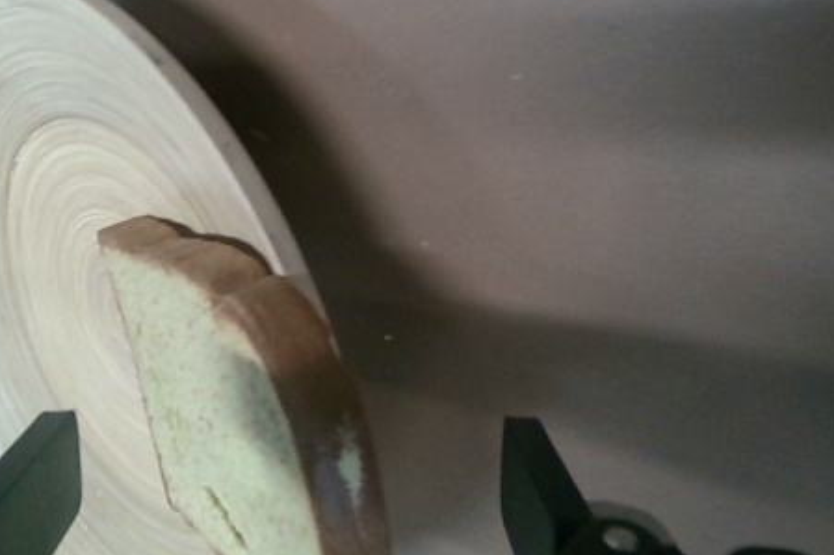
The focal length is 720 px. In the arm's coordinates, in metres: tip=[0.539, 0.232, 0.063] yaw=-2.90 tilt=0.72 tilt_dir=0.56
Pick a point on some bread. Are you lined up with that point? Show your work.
Bread: at (259, 431)
Going straight down, the gripper lands at: (297, 435)
Gap right in the image ≈ -0.015 m
Gap up in the image ≈ -0.008 m
Image right, in the arm's axes = (cos(yaw), sin(yaw)) = (cos(-2.90), sin(-2.90)) = (-0.971, -0.239)
Image up, in the arm's axes = (-sin(yaw), cos(yaw)) = (0.239, -0.971)
Move = gap right · image right + gap up · image up = -0.015 · (-0.971, -0.239) + (-0.008) · (0.239, -0.971) = (0.013, 0.011) m
Goal = tip + move = (0.539, 0.232) + (0.013, 0.011) = (0.552, 0.243) m
Distance to move = √(0.013² + 0.011²) = 0.017 m
Lined up (within 0.02 m)? 0.017 < 0.02, so yes
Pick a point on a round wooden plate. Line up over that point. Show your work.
Round wooden plate: at (52, 125)
Going straight down, the gripper lands at: (297, 435)
Gap right in the image ≈ -0.186 m
Gap up in the image ≈ 0.034 m
Image right, in the arm's axes = (cos(yaw), sin(yaw)) = (cos(-2.90), sin(-2.90)) = (-0.971, -0.239)
Image up, in the arm's axes = (-sin(yaw), cos(yaw)) = (0.239, -0.971)
Move = gap right · image right + gap up · image up = -0.186 · (-0.971, -0.239) + 0.034 · (0.239, -0.971) = (0.189, 0.011) m
Goal = tip + move = (0.539, 0.232) + (0.189, 0.011) = (0.728, 0.243) m
Distance to move = √(0.189² + 0.011²) = 0.189 m
Lined up to begin with (within 0.02 m)? 0.189 ≥ 0.02, so no
